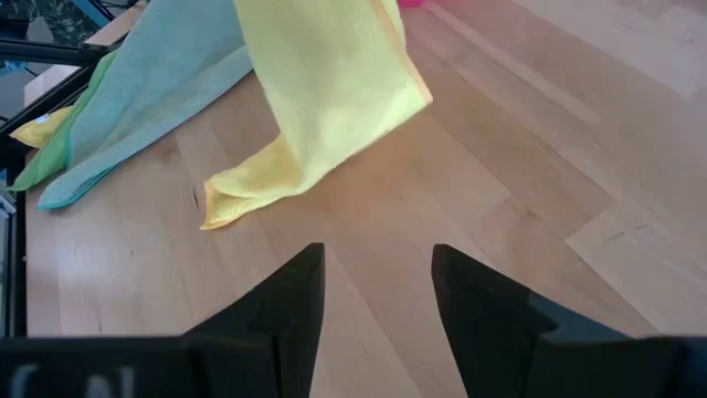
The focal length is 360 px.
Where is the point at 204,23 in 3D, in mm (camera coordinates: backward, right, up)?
(-439, -182, 216)

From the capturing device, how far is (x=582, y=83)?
29.3 centimetres

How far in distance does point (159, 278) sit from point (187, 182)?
0.11 metres

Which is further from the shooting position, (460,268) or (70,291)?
(70,291)

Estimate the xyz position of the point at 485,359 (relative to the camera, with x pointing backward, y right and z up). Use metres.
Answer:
(-0.074, 0.028, -0.033)

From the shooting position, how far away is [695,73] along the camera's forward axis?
26.6 centimetres

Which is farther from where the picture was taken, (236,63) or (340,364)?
(236,63)

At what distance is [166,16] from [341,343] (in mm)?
421

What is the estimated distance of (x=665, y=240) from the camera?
0.750 ft

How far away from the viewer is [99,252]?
39.5cm

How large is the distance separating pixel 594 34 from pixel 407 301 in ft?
0.92

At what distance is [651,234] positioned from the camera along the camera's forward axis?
0.763ft

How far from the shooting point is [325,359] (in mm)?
268

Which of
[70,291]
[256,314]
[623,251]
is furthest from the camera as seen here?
[70,291]

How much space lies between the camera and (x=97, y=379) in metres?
0.04

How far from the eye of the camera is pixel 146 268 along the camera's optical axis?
0.36 m

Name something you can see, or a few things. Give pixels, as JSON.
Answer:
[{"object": "hanging towel", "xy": [322, 101]}]

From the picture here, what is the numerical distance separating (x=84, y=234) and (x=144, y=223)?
0.296ft
